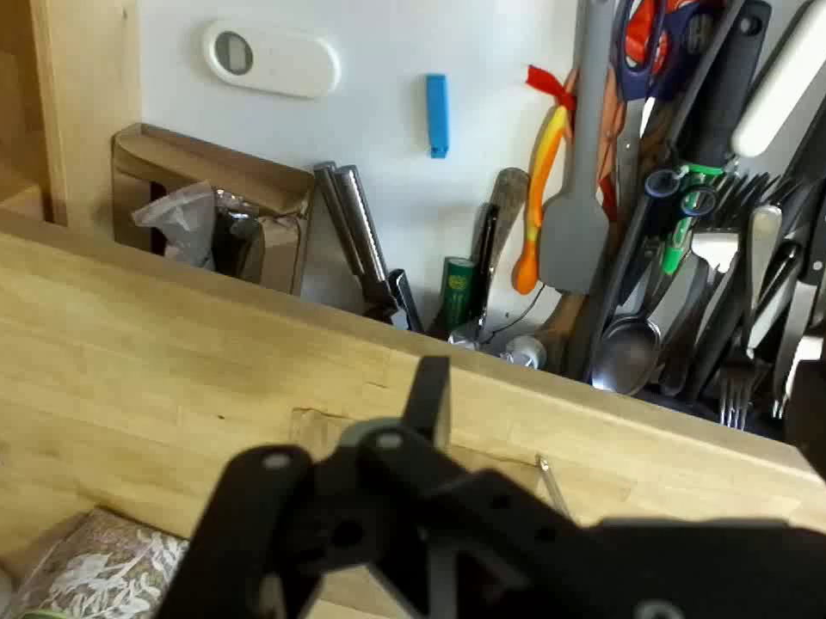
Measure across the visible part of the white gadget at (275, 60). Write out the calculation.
Real span ≈ 10.7 cm
Edge pixels: (202, 47), (340, 73)
Span in pixels = √((340 − 202)² + (73 − 47)²) = 140 px
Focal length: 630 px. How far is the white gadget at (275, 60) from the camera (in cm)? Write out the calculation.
Depth = focal length × real span / span in pixels = 630 × 10.7 / 140 = 48.1 cm
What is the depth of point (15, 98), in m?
0.48
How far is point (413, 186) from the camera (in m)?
0.52
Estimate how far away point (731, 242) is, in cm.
50.1
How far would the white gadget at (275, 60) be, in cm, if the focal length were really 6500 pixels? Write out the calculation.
Depth = focal length × real span / span in pixels = 6500 × 10.7 / 140 = 496.8 cm
